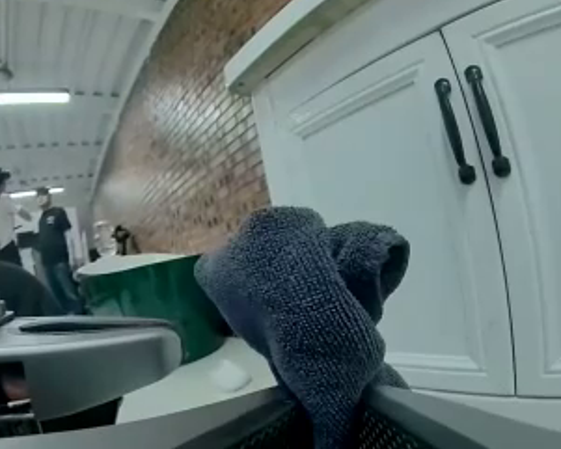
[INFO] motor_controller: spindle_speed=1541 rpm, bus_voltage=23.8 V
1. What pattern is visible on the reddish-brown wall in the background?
A brick pattern
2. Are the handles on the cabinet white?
No, the handles on the cabinet are black.
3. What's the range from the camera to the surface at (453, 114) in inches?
I'd say 10.3in.
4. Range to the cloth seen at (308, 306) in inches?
The camera is 2.9in from the cloth seen at (308, 306).
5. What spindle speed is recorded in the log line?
1541 rpm
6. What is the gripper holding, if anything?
A dark grey-blue cloth
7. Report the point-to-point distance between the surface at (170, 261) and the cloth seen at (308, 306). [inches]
My estimate is 52.5in.
